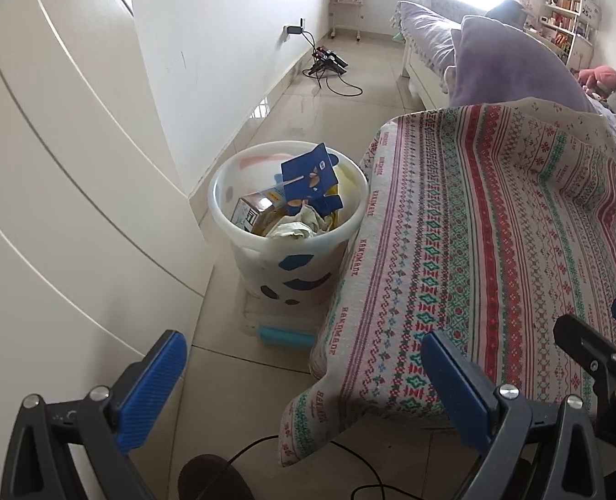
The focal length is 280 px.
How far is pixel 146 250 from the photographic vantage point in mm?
339

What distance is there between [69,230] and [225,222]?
164 mm

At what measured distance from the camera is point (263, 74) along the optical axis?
36.56 inches

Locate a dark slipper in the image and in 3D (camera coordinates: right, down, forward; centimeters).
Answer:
[217, 492], at (-13.7, 36.9, 29.4)

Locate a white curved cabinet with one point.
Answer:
(40, 173)

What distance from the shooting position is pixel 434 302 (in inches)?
8.61

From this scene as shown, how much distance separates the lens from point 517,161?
0.342 m

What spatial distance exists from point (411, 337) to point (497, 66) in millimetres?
418

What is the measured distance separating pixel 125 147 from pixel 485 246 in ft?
1.372

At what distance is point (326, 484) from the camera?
352 mm

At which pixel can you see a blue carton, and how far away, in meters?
(311, 178), 0.343 meters

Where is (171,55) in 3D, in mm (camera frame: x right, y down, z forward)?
(-270, -392, 416)

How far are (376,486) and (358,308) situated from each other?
0.390 metres

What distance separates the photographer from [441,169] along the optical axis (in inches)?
12.93

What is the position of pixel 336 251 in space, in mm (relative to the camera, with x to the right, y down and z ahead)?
(30, 2, 305)

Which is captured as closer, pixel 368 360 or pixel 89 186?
pixel 368 360

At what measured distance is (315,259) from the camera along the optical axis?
0.991 feet

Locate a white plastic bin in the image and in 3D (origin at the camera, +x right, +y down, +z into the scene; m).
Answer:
(285, 244), at (-0.021, -0.005, 0.265)

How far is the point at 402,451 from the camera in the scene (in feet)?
1.257

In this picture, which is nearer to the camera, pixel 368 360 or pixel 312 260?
pixel 368 360

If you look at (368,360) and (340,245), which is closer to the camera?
(368,360)
